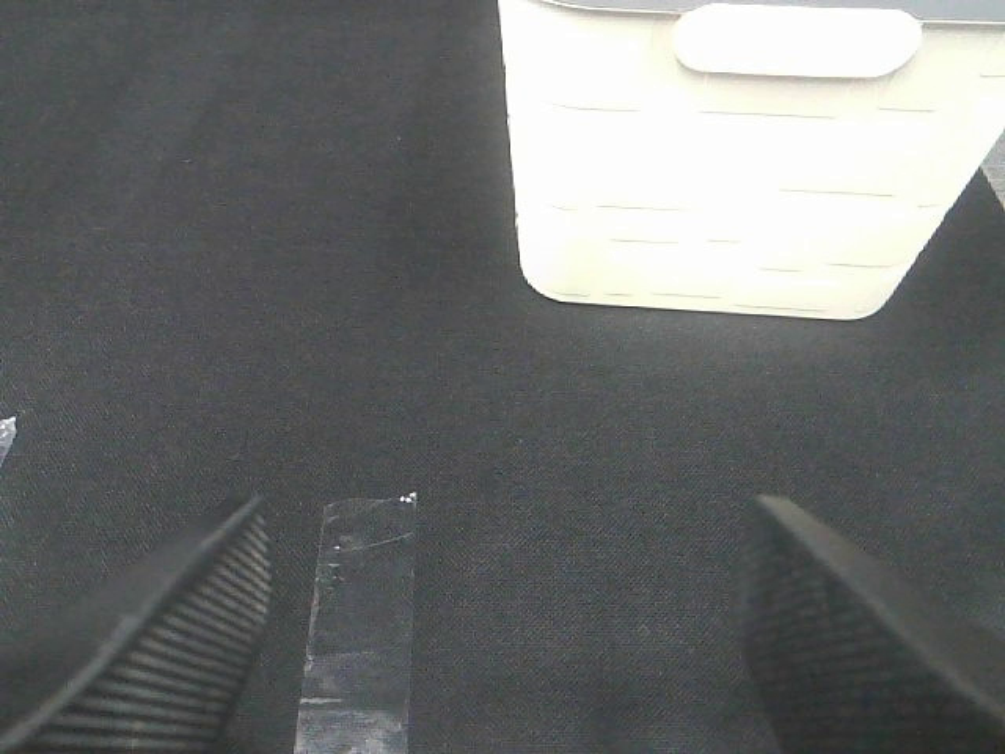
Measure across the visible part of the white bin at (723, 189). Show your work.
Real size ≈ 19.9 cm
Edges: (511, 160), (983, 160)
Size in the image = 983 − 511 = 472 px
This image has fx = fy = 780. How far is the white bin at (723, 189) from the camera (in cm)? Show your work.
Depth = focal length × real size / size in the image = 780 × 19.9 / 472 = 32.9 cm
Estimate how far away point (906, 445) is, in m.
0.39
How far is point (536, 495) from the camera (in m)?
0.37
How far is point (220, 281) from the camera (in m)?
0.44
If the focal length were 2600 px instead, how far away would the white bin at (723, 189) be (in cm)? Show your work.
Depth = focal length × real size / size in the image = 2600 × 19.9 / 472 = 109.6 cm
